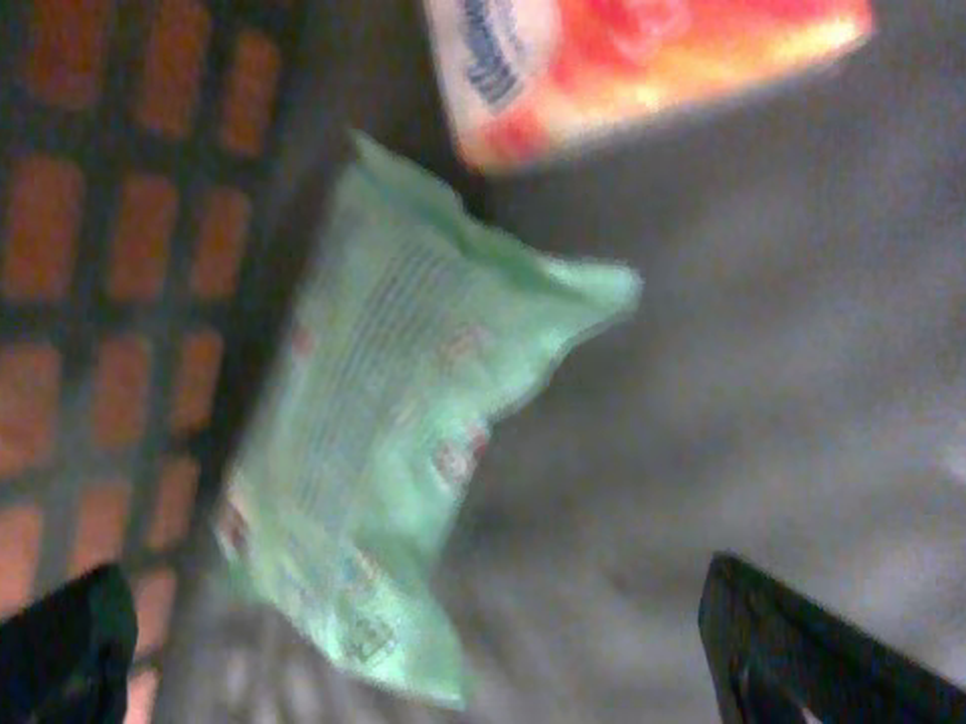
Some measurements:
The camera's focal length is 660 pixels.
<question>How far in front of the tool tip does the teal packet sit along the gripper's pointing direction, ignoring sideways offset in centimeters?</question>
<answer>6 cm.</answer>
